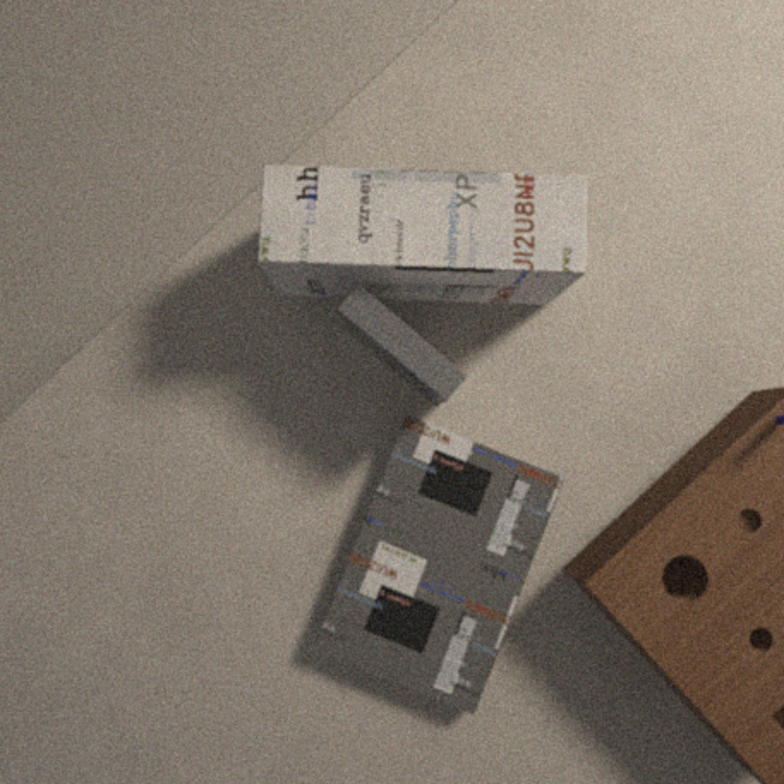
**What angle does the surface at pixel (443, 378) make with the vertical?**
approximately 90°

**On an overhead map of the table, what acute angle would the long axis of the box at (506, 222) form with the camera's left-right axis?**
approximately 2°

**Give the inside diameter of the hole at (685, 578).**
approximately 3 cm

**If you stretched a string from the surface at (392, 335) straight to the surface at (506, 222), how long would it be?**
approximately 10 cm

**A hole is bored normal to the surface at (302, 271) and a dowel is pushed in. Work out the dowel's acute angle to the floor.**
approximately 1°

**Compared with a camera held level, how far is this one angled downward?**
approximately 84°

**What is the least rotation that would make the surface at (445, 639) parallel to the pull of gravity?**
approximately 90°

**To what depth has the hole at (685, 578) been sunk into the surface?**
approximately 2 cm

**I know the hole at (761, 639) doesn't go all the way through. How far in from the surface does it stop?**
approximately 1 cm

